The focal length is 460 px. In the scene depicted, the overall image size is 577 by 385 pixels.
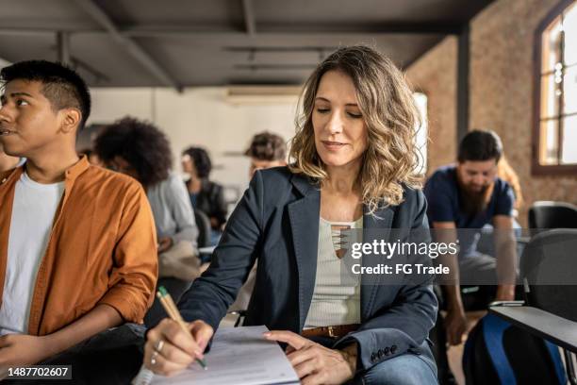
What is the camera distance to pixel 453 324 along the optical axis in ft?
8.05

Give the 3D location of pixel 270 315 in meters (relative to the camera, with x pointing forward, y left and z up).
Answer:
(1.25, 0.05, -0.33)

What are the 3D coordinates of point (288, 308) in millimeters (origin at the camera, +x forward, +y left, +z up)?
(1231, 1, -306)

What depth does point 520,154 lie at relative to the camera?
4.82m

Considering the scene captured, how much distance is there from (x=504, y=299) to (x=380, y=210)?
164cm

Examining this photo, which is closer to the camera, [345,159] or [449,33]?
[345,159]

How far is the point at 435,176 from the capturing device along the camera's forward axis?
2832 millimetres

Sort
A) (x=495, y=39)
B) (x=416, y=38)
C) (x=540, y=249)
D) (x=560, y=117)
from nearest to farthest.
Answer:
1. (x=540, y=249)
2. (x=560, y=117)
3. (x=495, y=39)
4. (x=416, y=38)

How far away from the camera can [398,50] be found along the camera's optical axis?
7547 mm

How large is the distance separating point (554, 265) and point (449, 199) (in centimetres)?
122

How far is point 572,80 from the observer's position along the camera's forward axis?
12.6 feet

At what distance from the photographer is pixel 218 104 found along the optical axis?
1062cm

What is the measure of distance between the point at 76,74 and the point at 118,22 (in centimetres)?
492

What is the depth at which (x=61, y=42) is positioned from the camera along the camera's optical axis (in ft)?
20.2

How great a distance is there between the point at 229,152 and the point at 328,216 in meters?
9.39

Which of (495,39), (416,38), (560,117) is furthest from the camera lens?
(416,38)

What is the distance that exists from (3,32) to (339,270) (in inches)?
265

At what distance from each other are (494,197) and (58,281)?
2378 mm

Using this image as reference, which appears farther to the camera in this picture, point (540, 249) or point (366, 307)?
point (540, 249)

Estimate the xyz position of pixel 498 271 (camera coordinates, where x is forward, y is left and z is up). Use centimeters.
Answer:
(264, -119, -45)

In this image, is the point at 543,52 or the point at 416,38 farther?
the point at 416,38

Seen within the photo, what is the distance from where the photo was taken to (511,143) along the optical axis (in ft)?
16.4

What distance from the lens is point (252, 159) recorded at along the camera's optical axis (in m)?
3.62
